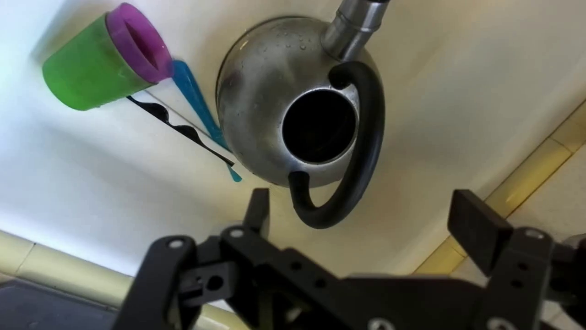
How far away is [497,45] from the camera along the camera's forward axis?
46.0cm

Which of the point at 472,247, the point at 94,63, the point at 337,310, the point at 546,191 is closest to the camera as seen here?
the point at 337,310

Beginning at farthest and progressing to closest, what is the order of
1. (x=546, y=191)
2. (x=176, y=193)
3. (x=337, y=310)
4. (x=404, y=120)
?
(x=404, y=120) → (x=176, y=193) → (x=546, y=191) → (x=337, y=310)

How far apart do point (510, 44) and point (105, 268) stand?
1.828 feet

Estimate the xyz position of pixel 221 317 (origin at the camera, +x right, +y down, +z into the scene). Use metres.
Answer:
(-0.078, 0.161, 0.358)

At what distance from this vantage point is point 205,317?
348 mm

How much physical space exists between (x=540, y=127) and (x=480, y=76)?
0.479 ft

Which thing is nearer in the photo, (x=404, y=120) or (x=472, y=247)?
(x=472, y=247)

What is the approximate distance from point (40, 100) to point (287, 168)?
26.5cm

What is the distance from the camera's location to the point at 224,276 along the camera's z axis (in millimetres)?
114

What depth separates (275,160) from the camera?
357 mm

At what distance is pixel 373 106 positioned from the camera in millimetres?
218

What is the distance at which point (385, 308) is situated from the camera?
0.073 meters

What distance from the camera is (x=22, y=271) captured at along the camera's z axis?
0.872 feet

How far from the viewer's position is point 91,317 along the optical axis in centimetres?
28.1

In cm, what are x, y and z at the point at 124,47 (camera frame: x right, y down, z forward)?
(-15.4, -10.6, 30.2)

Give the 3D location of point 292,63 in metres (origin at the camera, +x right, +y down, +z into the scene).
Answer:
(-0.003, -0.099, 0.323)

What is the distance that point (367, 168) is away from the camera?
0.711 feet

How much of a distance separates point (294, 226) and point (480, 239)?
0.391 metres

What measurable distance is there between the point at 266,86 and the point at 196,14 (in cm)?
12.7

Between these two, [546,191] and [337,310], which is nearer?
[337,310]

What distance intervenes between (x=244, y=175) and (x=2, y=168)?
251 mm

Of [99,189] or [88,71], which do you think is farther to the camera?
[99,189]
